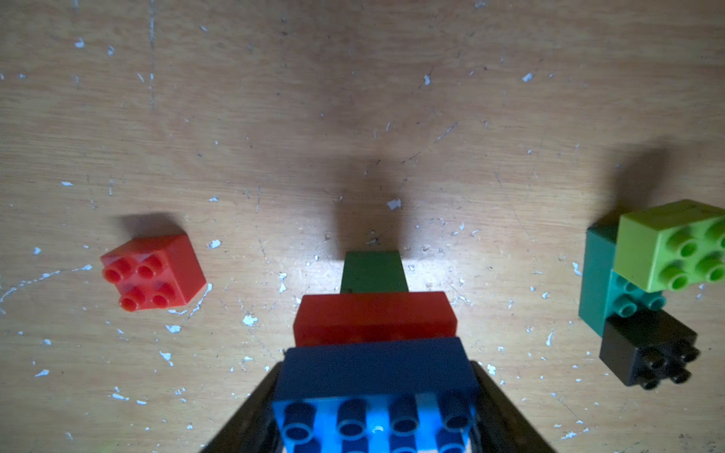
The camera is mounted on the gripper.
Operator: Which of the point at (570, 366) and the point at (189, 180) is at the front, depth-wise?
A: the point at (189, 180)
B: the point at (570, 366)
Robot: A
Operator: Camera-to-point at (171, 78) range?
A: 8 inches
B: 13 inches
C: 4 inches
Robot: C
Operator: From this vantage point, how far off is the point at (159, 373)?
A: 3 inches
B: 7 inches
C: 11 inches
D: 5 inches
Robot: B
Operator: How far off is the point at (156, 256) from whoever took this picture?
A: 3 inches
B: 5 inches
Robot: B
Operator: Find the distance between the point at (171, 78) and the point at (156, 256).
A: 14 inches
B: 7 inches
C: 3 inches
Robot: C
